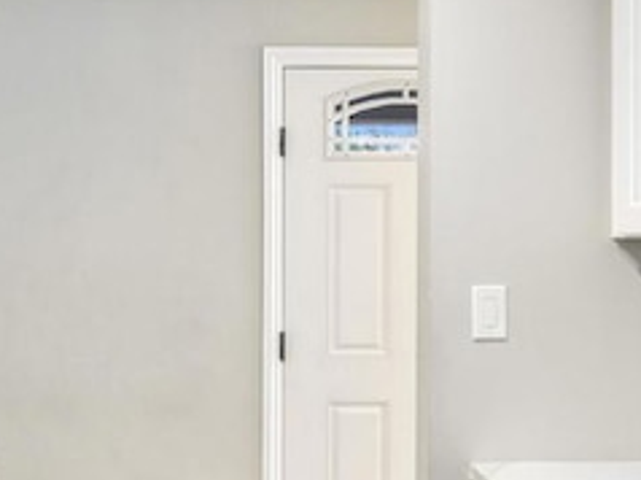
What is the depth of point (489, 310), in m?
2.234
